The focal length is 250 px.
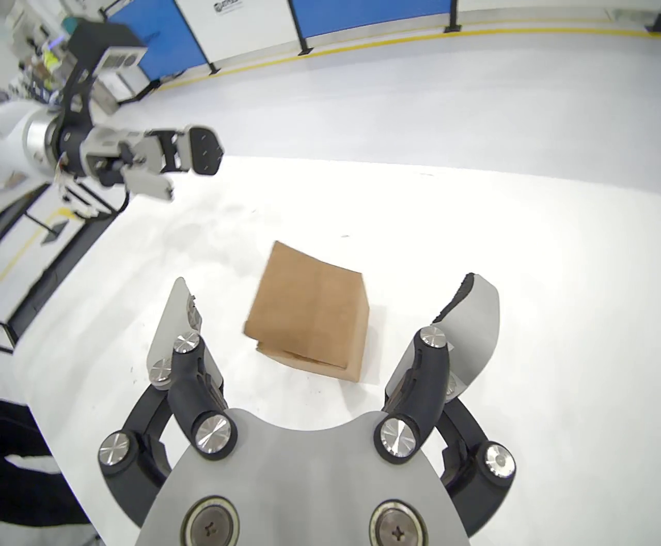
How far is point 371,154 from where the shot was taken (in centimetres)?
136.3

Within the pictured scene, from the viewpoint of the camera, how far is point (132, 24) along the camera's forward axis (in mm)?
2741

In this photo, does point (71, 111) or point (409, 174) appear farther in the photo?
point (409, 174)

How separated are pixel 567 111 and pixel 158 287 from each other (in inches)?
75.56

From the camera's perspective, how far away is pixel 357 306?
20.6 cm

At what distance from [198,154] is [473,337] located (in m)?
0.332

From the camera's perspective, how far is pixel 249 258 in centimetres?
37.4

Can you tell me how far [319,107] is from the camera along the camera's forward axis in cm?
177.6

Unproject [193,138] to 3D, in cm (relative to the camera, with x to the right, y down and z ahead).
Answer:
(-14.0, -15.0, 28.6)

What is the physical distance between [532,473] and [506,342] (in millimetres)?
102

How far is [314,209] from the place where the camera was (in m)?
0.383

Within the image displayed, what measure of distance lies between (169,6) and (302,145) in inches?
105.87

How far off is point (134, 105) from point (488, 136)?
4.228m

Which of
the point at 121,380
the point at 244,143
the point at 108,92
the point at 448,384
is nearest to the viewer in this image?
the point at 448,384

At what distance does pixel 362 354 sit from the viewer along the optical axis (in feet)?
0.816

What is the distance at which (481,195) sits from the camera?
0.990 ft

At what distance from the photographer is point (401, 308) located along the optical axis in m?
0.266

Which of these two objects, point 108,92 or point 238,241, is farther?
point 108,92

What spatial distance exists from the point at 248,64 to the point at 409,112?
91.13 inches

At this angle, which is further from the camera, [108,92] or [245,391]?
[108,92]

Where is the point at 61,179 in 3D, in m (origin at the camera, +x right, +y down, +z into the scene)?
(-0.260, -0.092, 0.246)

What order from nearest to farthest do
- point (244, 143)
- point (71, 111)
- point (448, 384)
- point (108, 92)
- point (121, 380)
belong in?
1. point (448, 384)
2. point (71, 111)
3. point (121, 380)
4. point (244, 143)
5. point (108, 92)

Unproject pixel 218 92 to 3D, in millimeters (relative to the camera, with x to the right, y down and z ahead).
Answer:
(-994, -1838, 2538)
